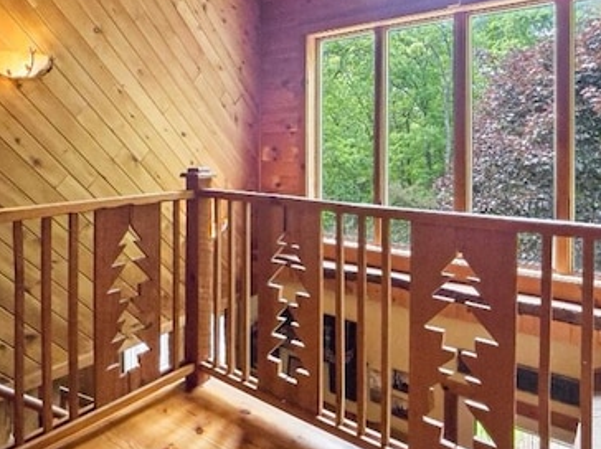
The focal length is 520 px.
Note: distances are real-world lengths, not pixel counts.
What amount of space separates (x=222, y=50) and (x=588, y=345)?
133 inches

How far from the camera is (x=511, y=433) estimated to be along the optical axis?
5.43 ft

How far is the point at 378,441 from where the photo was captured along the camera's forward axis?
193 centimetres

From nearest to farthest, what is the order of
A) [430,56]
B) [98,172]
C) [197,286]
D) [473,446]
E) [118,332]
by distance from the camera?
[473,446]
[118,332]
[197,286]
[98,172]
[430,56]

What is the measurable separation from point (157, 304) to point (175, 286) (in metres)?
0.13

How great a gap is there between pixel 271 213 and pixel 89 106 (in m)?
1.65

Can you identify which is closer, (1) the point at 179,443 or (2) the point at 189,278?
(1) the point at 179,443

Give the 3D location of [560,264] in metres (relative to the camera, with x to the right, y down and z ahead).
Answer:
(1.60, 0.24, 3.50)

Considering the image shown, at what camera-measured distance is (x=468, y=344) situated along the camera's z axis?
378 centimetres

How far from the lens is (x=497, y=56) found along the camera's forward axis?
359 cm

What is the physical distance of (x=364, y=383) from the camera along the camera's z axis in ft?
6.35

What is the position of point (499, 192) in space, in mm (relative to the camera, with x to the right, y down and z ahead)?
(1308, -225, 3670)

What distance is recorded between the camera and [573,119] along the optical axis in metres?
3.36

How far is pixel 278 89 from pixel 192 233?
239 cm

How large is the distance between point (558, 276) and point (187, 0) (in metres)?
3.14

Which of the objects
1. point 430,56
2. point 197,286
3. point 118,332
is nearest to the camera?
point 118,332

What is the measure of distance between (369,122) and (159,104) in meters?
1.64

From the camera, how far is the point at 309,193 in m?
4.44

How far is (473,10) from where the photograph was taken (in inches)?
141

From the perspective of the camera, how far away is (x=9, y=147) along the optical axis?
108 inches

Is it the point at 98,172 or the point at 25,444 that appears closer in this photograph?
the point at 25,444

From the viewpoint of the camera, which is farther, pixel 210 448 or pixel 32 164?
pixel 32 164

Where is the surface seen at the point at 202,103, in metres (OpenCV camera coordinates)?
(-0.78, -0.95, 3.94)
